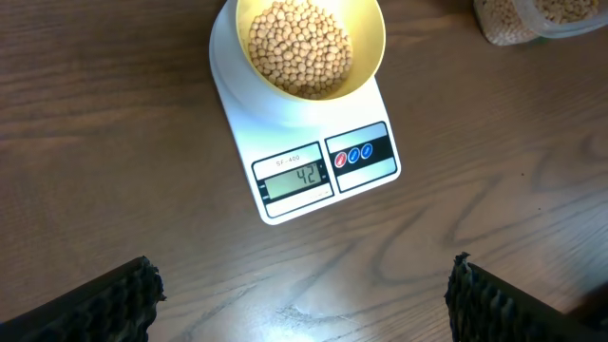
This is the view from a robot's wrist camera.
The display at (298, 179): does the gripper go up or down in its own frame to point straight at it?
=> down
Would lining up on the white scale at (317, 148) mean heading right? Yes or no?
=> yes
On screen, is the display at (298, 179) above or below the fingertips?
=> above
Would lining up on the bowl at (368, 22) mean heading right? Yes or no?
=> yes
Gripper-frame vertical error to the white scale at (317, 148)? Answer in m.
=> 0.038 m down
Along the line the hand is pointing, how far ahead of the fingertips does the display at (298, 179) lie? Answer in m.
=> 0.187 m
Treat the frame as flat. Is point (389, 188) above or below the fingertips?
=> above
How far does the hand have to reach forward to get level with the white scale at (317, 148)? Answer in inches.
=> 8.0 in
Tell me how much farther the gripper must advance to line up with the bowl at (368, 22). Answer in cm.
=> 22.0 cm
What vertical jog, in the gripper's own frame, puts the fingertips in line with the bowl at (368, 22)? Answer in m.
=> 0.071 m up
